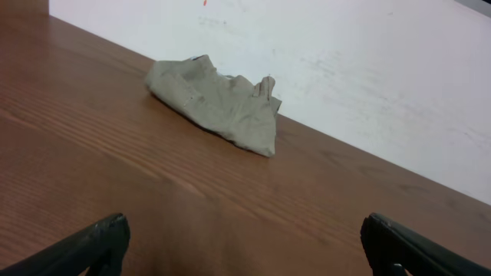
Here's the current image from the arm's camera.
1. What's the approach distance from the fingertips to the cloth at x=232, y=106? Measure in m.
About 0.370 metres.
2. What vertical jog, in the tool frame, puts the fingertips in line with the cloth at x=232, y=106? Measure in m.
You'd move 0.078 metres down.
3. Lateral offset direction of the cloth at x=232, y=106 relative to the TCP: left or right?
I'd say left.
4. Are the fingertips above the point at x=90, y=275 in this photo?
Yes.
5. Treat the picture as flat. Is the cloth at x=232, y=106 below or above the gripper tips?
In the picture, the cloth at x=232, y=106 is above the gripper tips.
